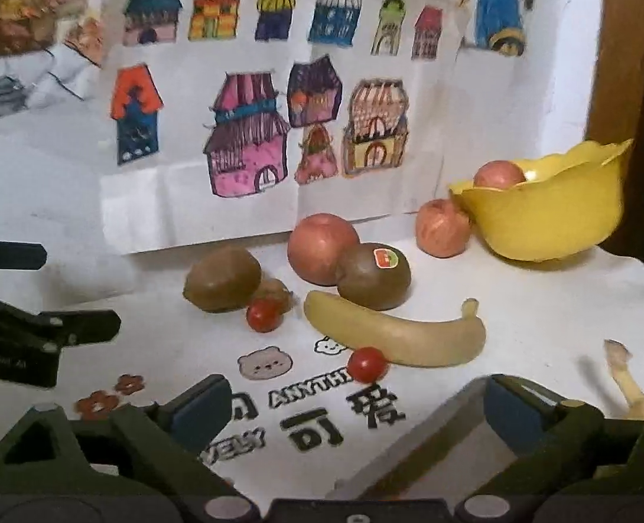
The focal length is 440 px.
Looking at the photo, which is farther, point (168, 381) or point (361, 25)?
point (361, 25)

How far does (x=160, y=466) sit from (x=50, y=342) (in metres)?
0.145

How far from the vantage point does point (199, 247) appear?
396 millimetres

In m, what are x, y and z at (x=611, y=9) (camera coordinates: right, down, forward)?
(0.382, -0.349, 0.430)

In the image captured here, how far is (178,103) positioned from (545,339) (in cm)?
37.0

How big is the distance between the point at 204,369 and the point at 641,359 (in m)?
0.370

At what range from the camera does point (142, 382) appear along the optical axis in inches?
11.12

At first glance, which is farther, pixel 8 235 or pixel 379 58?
pixel 379 58

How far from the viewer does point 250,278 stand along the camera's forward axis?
0.357 metres

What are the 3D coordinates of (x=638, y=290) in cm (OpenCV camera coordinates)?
(36.8, 3.1, 42.1)

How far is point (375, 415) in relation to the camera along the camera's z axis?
0.269 m

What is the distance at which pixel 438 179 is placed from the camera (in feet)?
1.679

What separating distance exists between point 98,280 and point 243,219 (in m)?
0.145

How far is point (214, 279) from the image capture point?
34.7cm

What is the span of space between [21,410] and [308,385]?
206 mm

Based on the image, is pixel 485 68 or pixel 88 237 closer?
pixel 88 237

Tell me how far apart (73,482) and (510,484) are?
0.221 feet

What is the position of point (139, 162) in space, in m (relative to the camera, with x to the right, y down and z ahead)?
(-0.152, -0.082, 0.340)

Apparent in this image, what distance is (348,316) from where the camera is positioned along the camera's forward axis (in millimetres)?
326

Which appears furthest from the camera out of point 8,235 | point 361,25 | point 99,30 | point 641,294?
point 641,294

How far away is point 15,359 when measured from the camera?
153 millimetres

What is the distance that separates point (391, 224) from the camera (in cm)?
50.1

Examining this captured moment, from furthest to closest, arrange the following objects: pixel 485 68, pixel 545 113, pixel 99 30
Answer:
pixel 545 113 > pixel 485 68 > pixel 99 30
